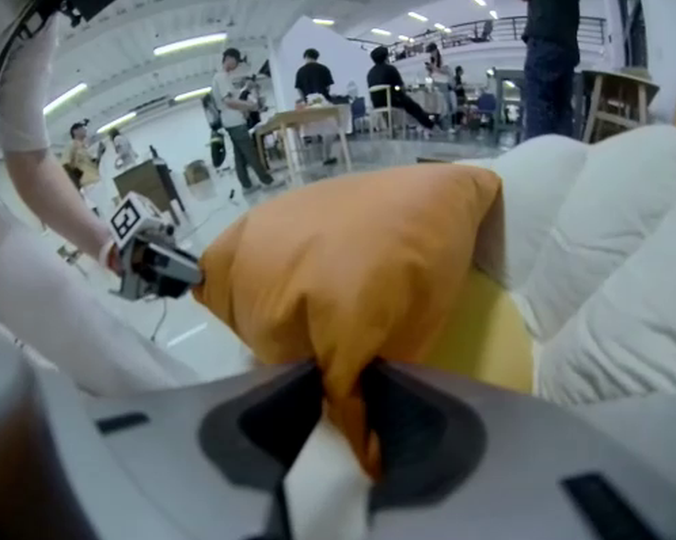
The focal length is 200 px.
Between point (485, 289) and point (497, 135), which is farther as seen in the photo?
point (497, 135)

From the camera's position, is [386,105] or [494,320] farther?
[386,105]

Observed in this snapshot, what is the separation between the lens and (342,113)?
166.0cm

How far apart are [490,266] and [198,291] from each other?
556mm

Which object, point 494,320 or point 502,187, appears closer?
point 494,320

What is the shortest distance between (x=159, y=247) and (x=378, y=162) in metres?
2.69

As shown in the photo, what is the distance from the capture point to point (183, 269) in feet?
0.83

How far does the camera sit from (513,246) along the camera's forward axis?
0.33 metres

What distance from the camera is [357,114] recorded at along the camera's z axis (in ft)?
11.51

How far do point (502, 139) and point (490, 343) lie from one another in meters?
2.36

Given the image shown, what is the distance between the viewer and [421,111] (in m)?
2.19

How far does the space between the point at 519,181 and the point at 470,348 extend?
1.124 feet

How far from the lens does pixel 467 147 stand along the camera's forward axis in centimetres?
144.1

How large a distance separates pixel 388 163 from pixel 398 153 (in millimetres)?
203

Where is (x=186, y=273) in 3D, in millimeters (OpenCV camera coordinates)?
(-215, 7, 255)

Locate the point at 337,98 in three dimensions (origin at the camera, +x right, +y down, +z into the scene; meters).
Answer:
(-0.037, -3.791, 3.686)

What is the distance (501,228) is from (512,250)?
2.03 inches

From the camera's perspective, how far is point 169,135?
3.86 metres

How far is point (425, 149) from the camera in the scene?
1.77m

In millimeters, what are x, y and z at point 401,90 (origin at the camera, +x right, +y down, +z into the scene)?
(771, -2218, 1944)

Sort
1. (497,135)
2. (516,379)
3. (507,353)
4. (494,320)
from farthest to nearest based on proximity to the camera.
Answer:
(497,135) > (494,320) > (507,353) > (516,379)

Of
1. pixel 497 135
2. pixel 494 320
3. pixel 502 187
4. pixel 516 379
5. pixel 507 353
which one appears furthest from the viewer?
pixel 497 135

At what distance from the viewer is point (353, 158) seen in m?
2.83
